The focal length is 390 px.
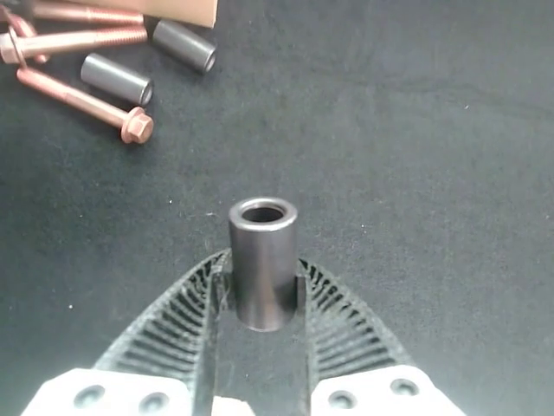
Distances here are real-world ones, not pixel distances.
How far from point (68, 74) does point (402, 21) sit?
0.745 ft

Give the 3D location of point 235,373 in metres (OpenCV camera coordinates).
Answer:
(-0.028, 0.089, 0.213)

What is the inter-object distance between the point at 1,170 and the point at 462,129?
288 millimetres

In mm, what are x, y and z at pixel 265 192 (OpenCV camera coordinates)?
(-13, -9, 236)

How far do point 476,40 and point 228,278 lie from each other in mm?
284

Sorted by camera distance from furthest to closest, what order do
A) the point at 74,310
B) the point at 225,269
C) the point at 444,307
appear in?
the point at 444,307, the point at 74,310, the point at 225,269

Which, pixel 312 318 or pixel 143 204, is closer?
pixel 312 318

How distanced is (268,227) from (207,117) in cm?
14.8

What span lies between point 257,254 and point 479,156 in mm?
226

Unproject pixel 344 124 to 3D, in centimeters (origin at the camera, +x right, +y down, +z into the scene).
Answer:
(3.8, -5.6, 25.8)

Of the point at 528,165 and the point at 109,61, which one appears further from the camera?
the point at 528,165

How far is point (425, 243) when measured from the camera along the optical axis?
0.25m

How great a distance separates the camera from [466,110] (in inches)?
11.17

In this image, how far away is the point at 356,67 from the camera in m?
0.27

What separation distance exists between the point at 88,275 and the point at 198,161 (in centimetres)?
8.5

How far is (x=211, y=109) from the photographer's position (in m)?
0.24

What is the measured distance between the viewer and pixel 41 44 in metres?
0.21

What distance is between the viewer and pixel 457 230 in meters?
0.26

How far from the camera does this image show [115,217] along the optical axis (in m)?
0.21

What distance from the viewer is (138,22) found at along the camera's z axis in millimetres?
235

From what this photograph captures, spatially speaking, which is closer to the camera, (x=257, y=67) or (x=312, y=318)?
(x=312, y=318)

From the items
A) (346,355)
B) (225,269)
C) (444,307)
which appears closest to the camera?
(346,355)

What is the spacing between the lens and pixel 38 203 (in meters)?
0.21
